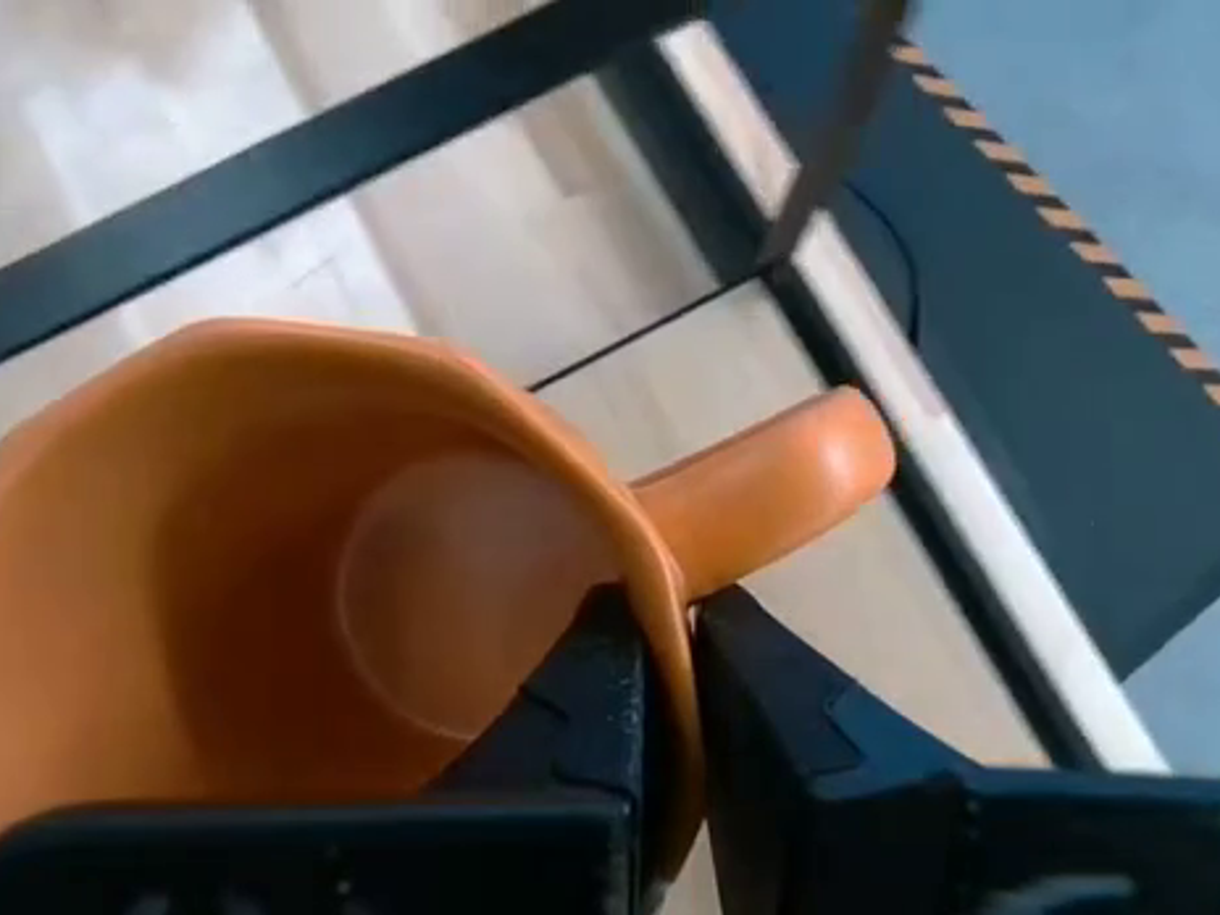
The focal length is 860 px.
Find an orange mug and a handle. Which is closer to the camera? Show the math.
Orange mug: pixel (287, 537), depth ≈ 13.2 cm
Handle: pixel (750, 498), depth ≈ 10.2 cm
Comparison: 10.2 < 13.2
Closer to the camera: handle
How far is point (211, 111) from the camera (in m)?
0.301
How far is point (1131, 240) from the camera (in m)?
1.158
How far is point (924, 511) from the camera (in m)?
0.254
